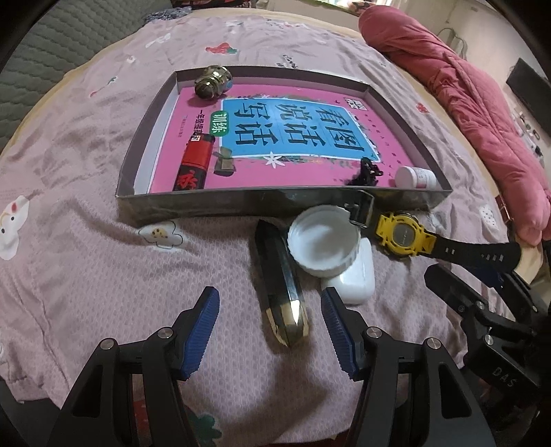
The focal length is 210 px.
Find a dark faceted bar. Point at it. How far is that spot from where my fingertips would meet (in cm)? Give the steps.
Where the fingertips would meet: pixel (271, 290), depth ≈ 13.1 cm
Dark faceted bar: pixel (281, 285), depth ≈ 12.8 cm
Forward = object depth - fingertip depth = 12.8 - 13.1 = -0.3 cm
Right of the fingertips ≈ 0.6 cm
Down from the fingertips ≈ -0.4 cm
Total distance = √(forward² + right² + down²) = √((-0.3)² + 0.6² + (-0.4)²) = 0.8 cm
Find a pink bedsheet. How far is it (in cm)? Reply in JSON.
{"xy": [103, 275], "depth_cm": 11.3}
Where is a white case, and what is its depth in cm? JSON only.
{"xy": [355, 279], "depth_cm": 14.2}
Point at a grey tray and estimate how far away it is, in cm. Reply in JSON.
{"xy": [241, 203], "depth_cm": 13.5}
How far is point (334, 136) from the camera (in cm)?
20.9
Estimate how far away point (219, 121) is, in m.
0.20
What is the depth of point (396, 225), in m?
0.17
